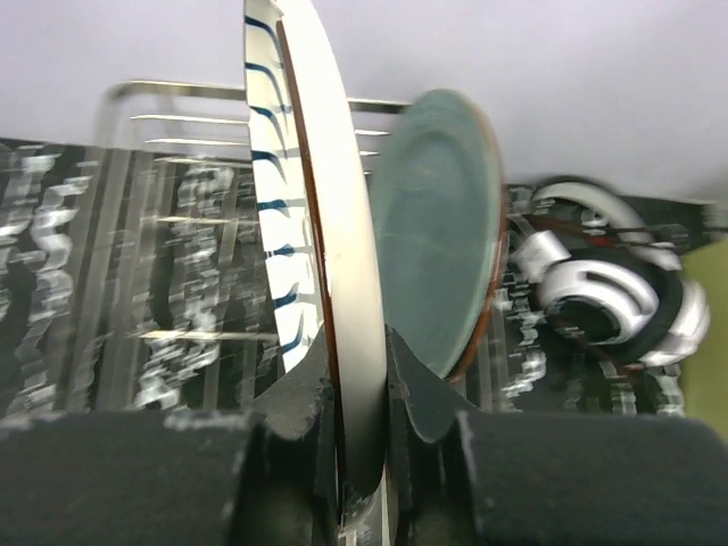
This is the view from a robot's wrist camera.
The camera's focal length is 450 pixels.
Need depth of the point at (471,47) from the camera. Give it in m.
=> Close to 0.321 metres.
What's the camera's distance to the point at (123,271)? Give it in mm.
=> 417 millimetres from the camera.
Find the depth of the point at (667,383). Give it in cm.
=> It's about 46.3 centimetres away.
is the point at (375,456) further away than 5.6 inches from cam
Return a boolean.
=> false
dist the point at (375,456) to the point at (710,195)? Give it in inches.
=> Around 23.6 inches, point to point.
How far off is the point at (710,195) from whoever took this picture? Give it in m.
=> About 0.521 metres from the camera.
